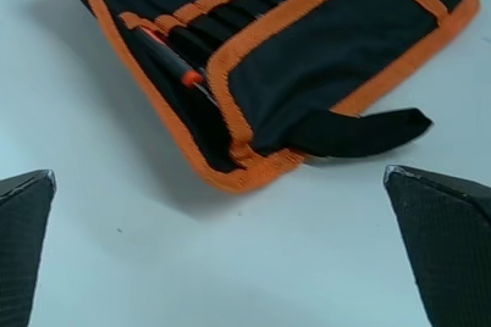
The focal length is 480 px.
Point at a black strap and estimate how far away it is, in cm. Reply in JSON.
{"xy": [324, 132], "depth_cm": 19.7}
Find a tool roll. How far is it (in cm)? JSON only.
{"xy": [294, 16], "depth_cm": 22.9}
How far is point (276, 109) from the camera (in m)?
0.20
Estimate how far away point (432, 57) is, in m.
0.23
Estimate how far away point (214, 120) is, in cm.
19.5
